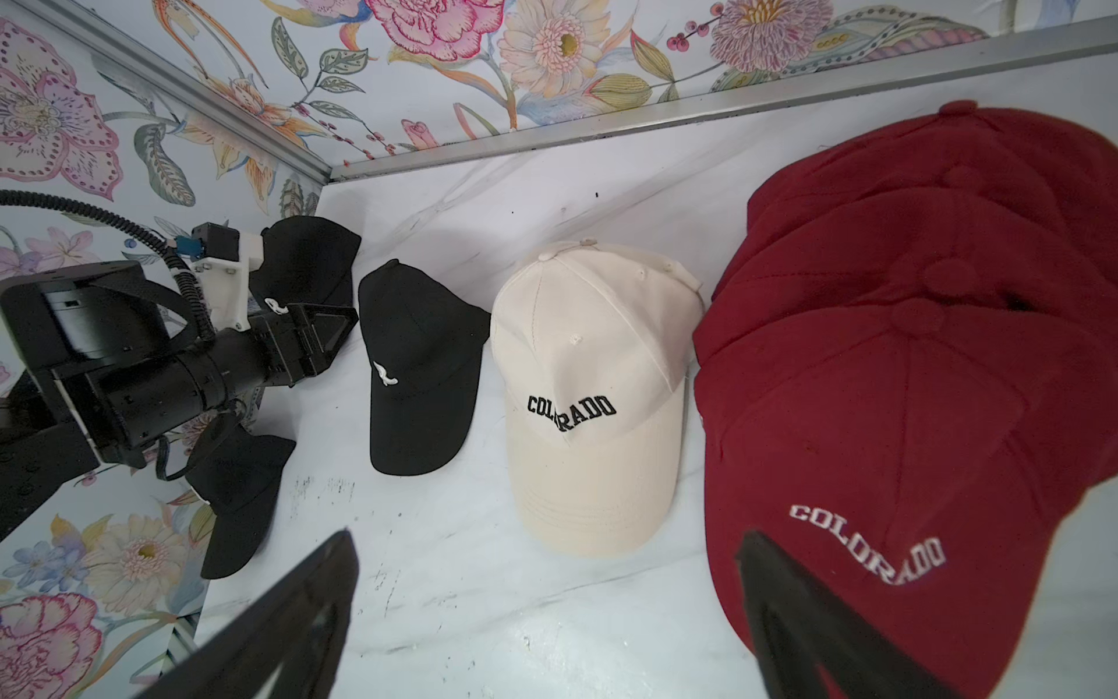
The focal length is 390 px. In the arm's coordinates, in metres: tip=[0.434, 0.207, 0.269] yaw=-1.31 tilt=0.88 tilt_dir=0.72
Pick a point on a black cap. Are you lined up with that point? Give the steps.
Black cap: at (425, 333)
Spot straight below the gripper: (698, 497)
Gap right in the picture: about -0.236 m
Gap up in the picture: about 0.137 m
Picture right, in the arm's axes = (cos(yaw), sin(yaw)) = (cos(-1.31), sin(-1.31)) = (0.258, -0.966)
Picture up, in the arm's axes = (-sin(yaw), cos(yaw)) = (0.966, 0.258)
Move = gap right * picture right + gap up * picture up = -0.236 * (0.258, -0.966) + 0.137 * (0.966, 0.258) = (0.071, 0.263) m
New position = tip + move = (0.434, 0.207) + (0.071, 0.263) = (0.505, 0.470) m
Distance to move = sqrt(0.071^2 + 0.263^2) = 0.272 m
Lined up (within 0.02 m)? 0.272 >= 0.02, so no
